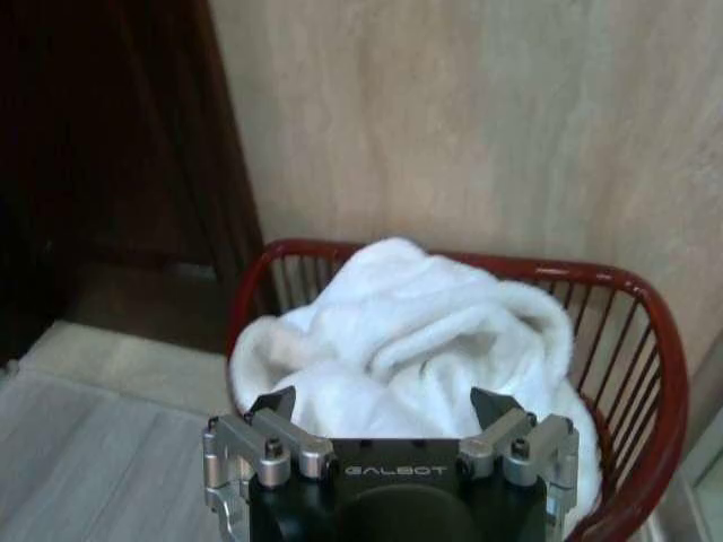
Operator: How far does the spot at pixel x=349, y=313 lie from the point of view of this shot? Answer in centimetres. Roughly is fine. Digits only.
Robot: 34
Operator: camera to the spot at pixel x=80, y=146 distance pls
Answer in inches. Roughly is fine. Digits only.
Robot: 25
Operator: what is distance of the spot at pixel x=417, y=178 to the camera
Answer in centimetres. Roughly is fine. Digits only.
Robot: 36
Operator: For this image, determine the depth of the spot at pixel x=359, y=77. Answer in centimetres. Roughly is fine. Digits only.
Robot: 33
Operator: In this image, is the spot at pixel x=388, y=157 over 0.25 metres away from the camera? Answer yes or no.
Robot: yes
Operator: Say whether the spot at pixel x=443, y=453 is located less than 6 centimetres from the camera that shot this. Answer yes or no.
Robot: no
